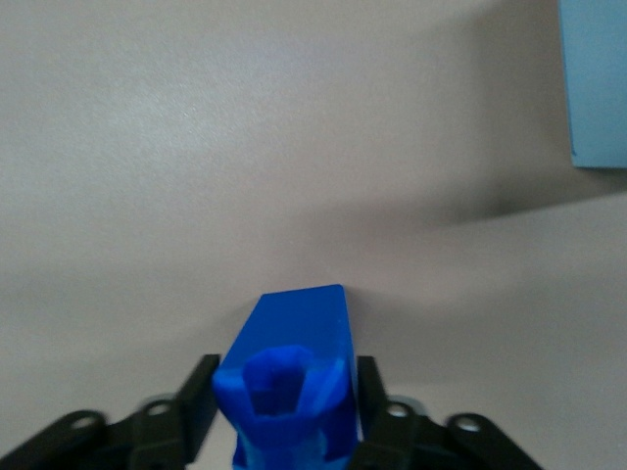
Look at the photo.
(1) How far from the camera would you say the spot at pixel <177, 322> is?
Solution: About 20.9 cm.
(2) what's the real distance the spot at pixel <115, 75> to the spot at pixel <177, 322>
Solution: About 13.3 cm.
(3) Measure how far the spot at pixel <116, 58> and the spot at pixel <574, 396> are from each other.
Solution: About 29.9 cm.
